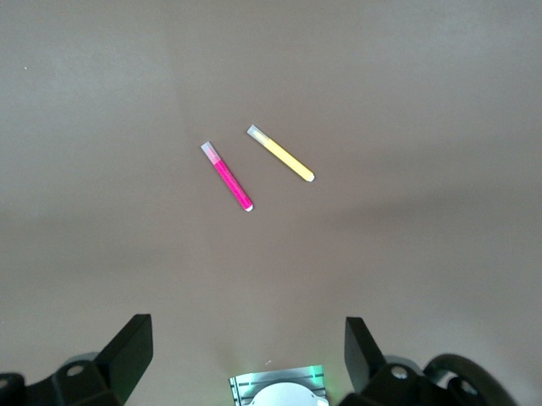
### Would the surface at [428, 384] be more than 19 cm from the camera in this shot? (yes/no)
No.

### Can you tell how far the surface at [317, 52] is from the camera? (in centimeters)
48.6 cm.

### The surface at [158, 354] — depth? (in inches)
25.4 in.

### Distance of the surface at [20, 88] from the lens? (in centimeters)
49.1 cm.

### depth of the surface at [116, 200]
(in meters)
0.548 m.

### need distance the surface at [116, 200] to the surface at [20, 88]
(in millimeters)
215 mm.

